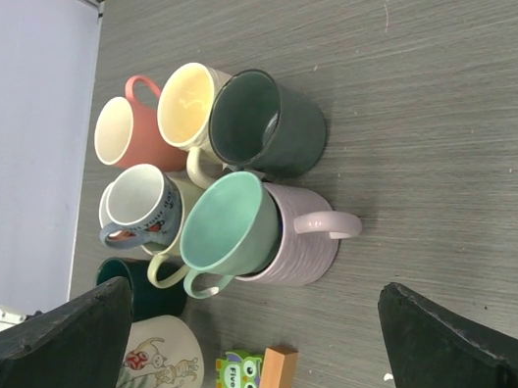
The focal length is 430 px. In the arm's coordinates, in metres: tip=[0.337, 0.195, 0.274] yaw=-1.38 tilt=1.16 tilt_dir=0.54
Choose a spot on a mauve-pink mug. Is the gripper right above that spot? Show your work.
Mauve-pink mug: at (315, 225)
Spot straight below the gripper: (455, 301)
Gap right in the image ≈ -0.085 m
Gap up in the image ≈ 0.063 m
Image right, in the arm's axes = (cos(yaw), sin(yaw)) = (cos(-1.38), sin(-1.38)) = (0.190, -0.982)
Image up, in the arm's axes = (-sin(yaw), cos(yaw)) = (0.982, 0.190)
Move = gap right × image right + gap up × image up = -0.085 × (0.190, -0.982) + 0.063 × (0.982, 0.190) = (0.046, 0.095) m
New position = tip + move = (0.337, 0.195) + (0.046, 0.095) = (0.383, 0.290) m
Distance to move = √(0.046² + 0.095²) = 0.106 m
Lined up (within 0.02 m)? 0.106 ≥ 0.02, so no
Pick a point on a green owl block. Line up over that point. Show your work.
Green owl block: at (237, 366)
Spot straight below the gripper: (455, 301)
Gap right in the image ≈ -0.228 m
Gap up in the image ≈ -0.067 m
Image right, in the arm's axes = (cos(yaw), sin(yaw)) = (cos(-1.38), sin(-1.38)) = (0.190, -0.982)
Image up, in the arm's axes = (-sin(yaw), cos(yaw)) = (0.982, 0.190)
Move = gap right × image right + gap up × image up = -0.228 × (0.190, -0.982) + (-0.067) × (0.982, 0.190) = (-0.109, 0.211) m
New position = tip + move = (0.337, 0.195) + (-0.109, 0.211) = (0.228, 0.406) m
Distance to move = √((-0.109)² + 0.211²) = 0.237 m
Lined up already (within 0.02 m)? 0.237 ≥ 0.02, so no
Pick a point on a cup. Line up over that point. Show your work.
Cup: at (130, 144)
Spot straight below the gripper: (455, 301)
Gap right in the image ≈ -0.307 m
Gap up in the image ≈ 0.181 m
Image right, in the arm's axes = (cos(yaw), sin(yaw)) = (cos(-1.38), sin(-1.38)) = (0.190, -0.982)
Image up, in the arm's axes = (-sin(yaw), cos(yaw)) = (0.982, 0.190)
Move = gap right × image right + gap up × image up = -0.307 × (0.190, -0.982) + 0.181 × (0.982, 0.190) = (0.119, 0.336) m
New position = tip + move = (0.337, 0.195) + (0.119, 0.336) = (0.456, 0.531) m
Distance to move = √(0.119² + 0.336²) = 0.356 m
Lined up already (within 0.02 m)? 0.356 ≥ 0.02, so no
